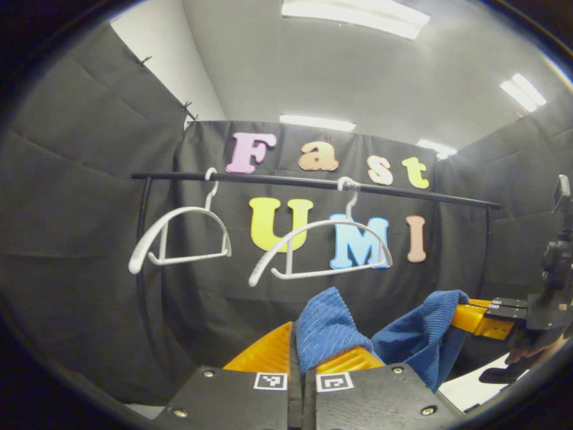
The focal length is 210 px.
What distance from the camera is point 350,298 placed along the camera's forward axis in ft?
2.99

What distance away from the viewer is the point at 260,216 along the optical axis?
109.0 centimetres

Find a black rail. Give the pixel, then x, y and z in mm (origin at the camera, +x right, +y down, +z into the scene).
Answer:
(310, 184), at (48, -69, 415)

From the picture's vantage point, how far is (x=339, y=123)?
274.2cm

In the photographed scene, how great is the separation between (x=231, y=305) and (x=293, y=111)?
2.86 m

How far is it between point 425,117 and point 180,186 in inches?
115.52

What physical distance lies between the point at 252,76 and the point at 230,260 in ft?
7.81

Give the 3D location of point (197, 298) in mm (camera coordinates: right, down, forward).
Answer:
(-451, 471, 907)

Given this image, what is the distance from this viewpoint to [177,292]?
3.019 ft

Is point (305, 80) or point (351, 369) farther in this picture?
point (305, 80)

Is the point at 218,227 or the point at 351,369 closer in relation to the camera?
the point at 351,369

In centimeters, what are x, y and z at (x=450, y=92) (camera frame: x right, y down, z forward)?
(189.4, -163.7, 145.8)

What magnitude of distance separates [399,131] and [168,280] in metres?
3.33

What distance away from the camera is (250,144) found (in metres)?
1.24

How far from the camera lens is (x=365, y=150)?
1185 mm

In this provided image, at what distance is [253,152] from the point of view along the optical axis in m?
1.23

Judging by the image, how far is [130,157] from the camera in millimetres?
819

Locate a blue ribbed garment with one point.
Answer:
(409, 337)

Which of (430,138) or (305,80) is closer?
(305,80)
